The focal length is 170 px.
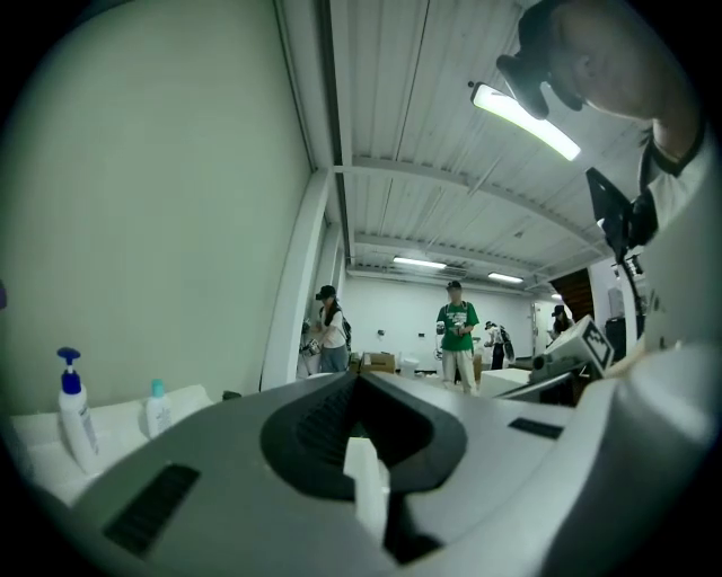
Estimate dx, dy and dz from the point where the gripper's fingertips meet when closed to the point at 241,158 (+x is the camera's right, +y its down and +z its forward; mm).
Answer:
(-534, -650, 465)

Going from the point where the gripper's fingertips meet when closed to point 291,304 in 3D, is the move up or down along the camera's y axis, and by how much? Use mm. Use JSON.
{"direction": "down", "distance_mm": 64}

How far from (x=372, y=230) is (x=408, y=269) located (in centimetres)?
144.7

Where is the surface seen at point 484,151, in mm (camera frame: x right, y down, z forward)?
(1300, -1408, 1217)

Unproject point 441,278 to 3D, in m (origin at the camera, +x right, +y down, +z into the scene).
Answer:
(2.049, -0.237, 3.901)

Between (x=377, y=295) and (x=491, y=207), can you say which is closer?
(x=491, y=207)

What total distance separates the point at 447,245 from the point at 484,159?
1866 mm

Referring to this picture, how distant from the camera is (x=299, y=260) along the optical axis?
1253 mm

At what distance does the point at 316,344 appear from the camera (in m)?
1.670

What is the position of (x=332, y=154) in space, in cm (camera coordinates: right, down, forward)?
(-24.3, -129.3, 138.8)

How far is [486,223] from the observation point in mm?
2242

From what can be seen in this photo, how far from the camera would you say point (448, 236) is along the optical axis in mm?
2757

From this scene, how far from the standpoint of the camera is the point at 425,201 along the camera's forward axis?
6.900 ft

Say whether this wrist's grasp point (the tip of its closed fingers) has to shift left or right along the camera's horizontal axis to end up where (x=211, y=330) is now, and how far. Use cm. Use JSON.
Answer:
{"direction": "left", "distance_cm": 63.1}

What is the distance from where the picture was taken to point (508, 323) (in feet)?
12.214

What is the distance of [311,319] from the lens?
6.755 ft

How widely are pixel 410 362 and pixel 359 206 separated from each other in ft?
10.521

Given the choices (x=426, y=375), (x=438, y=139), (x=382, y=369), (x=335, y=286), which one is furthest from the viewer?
(x=426, y=375)

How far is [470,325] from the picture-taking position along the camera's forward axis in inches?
75.42

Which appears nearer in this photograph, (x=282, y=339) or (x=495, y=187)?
(x=282, y=339)

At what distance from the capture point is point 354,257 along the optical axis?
3703mm

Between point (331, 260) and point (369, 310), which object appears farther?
point (369, 310)

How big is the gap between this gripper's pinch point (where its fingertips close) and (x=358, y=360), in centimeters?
284.6

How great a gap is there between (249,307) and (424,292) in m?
3.948

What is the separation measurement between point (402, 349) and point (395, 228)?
105.65 inches

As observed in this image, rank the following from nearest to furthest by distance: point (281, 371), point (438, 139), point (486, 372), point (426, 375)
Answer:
point (281, 371) → point (438, 139) → point (486, 372) → point (426, 375)

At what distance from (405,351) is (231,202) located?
13.209ft
